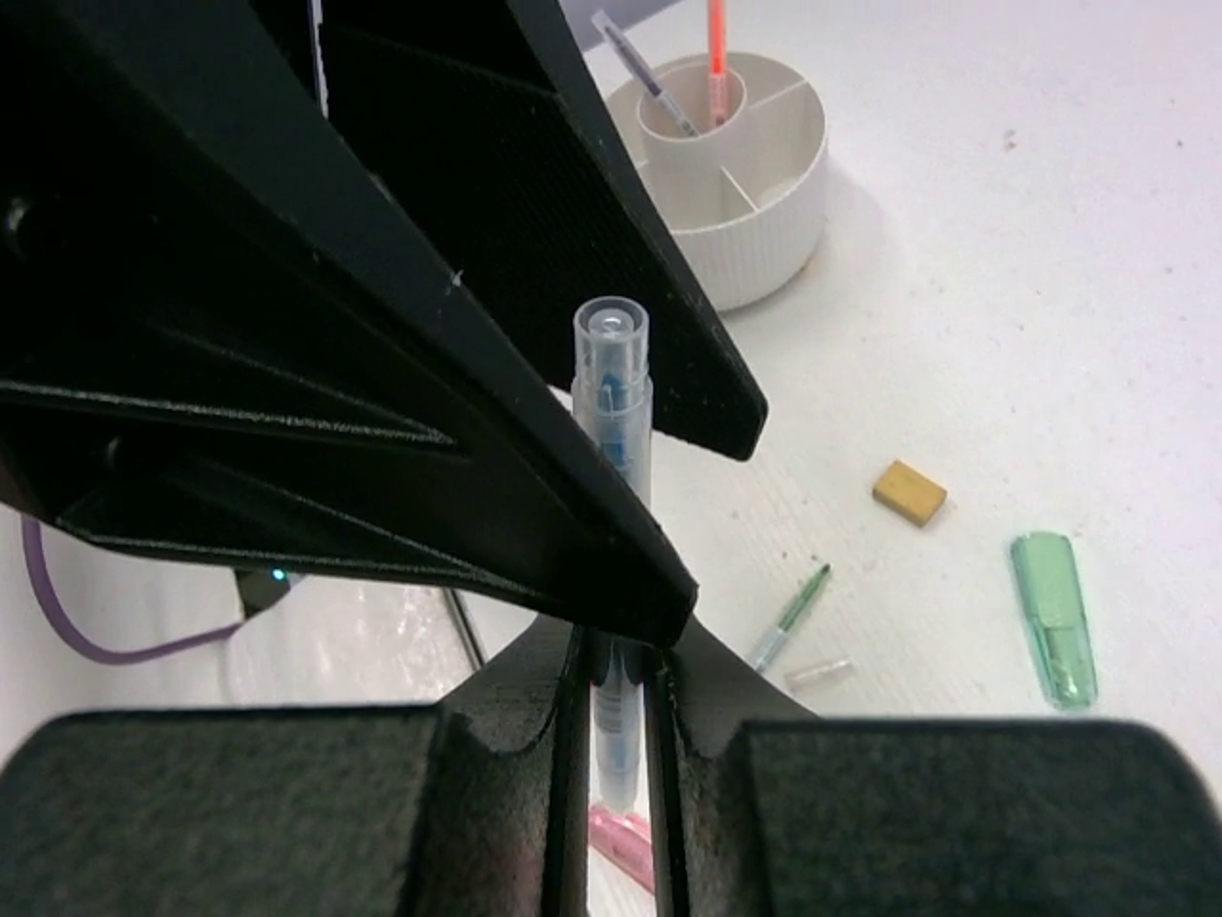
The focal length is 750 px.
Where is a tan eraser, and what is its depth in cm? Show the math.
Location: (905, 491)
Opposite edges: (882, 476), (937, 511)
Apparent size = √((937 - 882)² + (511 - 476)²) = 65 px
Physical size ≈ 3.3 cm
Distance = focal length · physical size / apparent size = 750 · 3.3 / 65 = 38.1 cm
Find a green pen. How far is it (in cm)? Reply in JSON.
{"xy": [774, 640], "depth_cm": 39.2}
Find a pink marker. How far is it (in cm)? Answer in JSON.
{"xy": [621, 839], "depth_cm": 36.3}
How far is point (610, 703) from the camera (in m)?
0.12
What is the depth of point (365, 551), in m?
0.09
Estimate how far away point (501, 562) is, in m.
0.09
